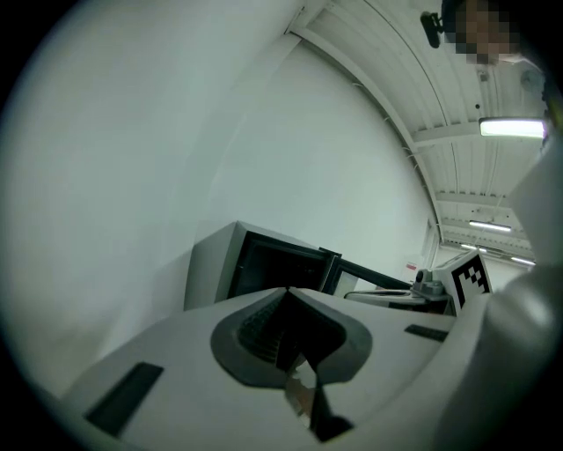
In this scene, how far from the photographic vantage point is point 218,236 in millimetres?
655

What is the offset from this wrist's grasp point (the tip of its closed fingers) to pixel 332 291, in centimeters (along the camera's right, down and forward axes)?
(18.4, 21.2, 36.9)

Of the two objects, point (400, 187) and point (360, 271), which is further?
point (400, 187)

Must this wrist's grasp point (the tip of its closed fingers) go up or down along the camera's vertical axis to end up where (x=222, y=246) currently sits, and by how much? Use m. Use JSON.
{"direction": "down", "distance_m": 0.064}

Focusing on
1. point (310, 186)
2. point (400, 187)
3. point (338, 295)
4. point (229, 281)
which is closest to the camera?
point (229, 281)

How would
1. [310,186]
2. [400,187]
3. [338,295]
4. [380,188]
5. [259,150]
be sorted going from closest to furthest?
1. [338,295]
2. [259,150]
3. [310,186]
4. [380,188]
5. [400,187]

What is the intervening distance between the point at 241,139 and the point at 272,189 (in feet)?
1.063

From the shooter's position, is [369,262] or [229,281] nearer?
[229,281]

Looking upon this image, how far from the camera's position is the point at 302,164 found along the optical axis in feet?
2.592

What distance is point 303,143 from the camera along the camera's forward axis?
30.49 inches

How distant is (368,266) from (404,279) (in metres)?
1.276

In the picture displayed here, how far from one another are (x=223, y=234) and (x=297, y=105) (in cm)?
95.1

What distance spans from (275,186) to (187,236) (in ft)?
1.725

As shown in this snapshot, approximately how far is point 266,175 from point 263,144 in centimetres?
18.4

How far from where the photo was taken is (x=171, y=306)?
51.3 cm

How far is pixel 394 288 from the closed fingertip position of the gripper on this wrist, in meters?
0.434

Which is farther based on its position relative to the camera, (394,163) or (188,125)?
(394,163)

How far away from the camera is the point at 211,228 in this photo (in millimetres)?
635

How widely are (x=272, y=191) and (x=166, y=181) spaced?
0.530 m

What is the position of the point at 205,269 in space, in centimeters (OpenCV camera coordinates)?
(-43.4, 25.0, 64.5)

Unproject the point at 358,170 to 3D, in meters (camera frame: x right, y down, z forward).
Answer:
(0.629, -0.461, 1.006)

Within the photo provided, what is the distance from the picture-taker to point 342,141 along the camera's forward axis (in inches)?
35.49

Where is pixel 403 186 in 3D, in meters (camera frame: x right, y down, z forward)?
(1.633, -0.525, 1.437)

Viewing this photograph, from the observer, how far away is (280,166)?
73.5cm

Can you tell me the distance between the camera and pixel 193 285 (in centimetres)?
62.6

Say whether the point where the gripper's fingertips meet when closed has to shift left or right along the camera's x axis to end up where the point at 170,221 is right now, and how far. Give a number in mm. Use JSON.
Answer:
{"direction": "left", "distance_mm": 524}

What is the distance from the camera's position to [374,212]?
116.9 cm
